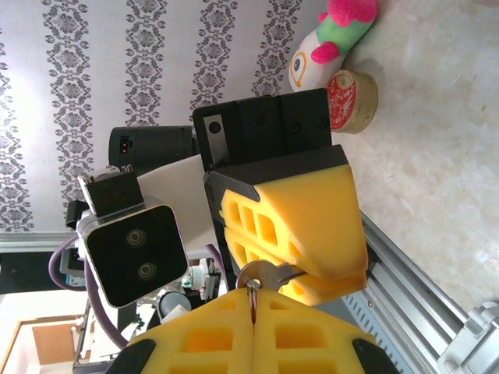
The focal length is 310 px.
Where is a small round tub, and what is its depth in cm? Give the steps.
Position in the image: (351, 100)
Endpoints: (352, 72), (352, 133)
Size in the image = 133 - 72 = 61 px
Physical size ≈ 9.3 cm
Distance = focal length * physical size / size in the image = 310 * 9.3 / 61 = 47.3 cm
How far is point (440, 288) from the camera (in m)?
0.355
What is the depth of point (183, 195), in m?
0.169
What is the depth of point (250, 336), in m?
0.065
